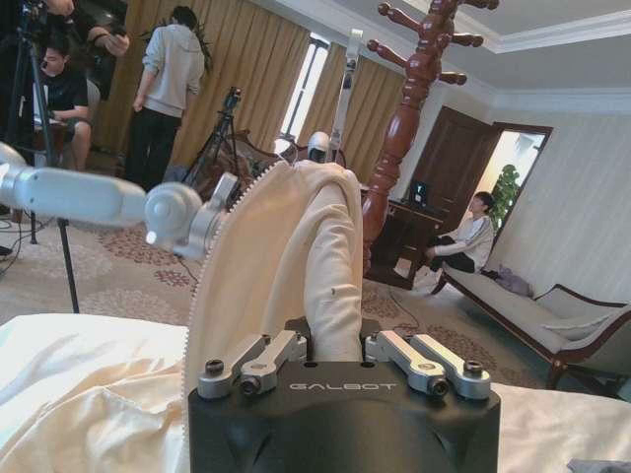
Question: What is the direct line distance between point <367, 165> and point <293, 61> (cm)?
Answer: The distance is about 168 centimetres.

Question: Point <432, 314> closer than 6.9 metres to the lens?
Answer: Yes

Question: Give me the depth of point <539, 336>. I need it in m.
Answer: Looks like 2.91 metres.

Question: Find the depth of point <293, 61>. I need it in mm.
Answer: Somewhere near 4793 millimetres.

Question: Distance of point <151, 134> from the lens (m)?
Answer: About 3.35 metres.

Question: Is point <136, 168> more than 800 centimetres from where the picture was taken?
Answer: No

